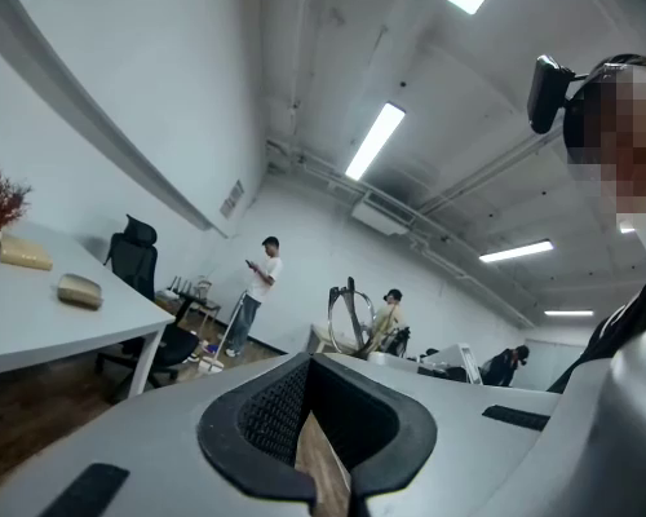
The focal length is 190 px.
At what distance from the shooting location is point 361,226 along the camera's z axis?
12.359 ft

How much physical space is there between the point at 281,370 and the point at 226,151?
248.2 cm

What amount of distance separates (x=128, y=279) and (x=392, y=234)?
402.2cm

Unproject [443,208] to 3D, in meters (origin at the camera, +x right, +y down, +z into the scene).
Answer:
(2.111, -0.857, 3.110)

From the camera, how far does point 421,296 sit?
3810mm

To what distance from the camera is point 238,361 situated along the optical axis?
85.05 inches

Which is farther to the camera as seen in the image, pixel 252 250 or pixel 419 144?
pixel 252 250

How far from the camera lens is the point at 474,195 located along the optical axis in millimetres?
2509

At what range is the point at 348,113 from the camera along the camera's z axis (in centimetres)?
208.2

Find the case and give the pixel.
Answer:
(79, 292)

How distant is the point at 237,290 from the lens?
3.113 meters

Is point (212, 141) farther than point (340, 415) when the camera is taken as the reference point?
Yes

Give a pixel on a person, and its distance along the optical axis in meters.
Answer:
(260, 287), 2.479 meters

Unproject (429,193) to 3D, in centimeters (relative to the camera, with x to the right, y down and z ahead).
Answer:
(174.9, -105.6, 293.7)

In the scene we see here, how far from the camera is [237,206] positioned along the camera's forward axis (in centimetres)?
290.8

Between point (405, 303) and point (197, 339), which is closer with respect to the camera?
point (197, 339)

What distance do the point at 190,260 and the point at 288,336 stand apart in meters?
2.005

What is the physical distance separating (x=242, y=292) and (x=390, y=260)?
111.65 inches

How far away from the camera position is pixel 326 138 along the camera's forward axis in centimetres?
260.3
